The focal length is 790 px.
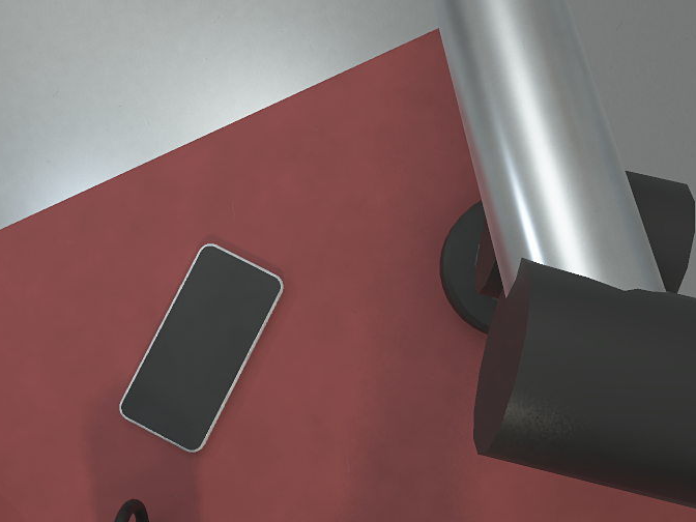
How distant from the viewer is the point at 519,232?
1.193 ft

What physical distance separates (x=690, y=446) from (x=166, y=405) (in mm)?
437

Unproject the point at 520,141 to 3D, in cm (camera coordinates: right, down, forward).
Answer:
(8.0, -5.6, 37.4)

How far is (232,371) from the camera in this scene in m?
0.647

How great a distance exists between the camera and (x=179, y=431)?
64.3 centimetres

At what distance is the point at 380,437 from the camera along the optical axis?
2.132 feet

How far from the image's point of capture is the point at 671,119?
4.836 feet

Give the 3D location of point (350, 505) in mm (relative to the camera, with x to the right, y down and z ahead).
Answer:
(2, 198, 644)

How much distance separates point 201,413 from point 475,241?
26.1 centimetres

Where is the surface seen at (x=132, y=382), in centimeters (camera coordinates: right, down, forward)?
(-17.7, 10.0, 64.7)

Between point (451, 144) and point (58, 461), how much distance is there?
1.378ft

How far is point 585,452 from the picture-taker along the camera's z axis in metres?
0.321

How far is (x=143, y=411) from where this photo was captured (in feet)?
2.113

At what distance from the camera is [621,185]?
0.367m

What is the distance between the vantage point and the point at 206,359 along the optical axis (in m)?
0.648

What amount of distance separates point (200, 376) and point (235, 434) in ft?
0.184

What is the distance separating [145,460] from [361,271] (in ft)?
0.777
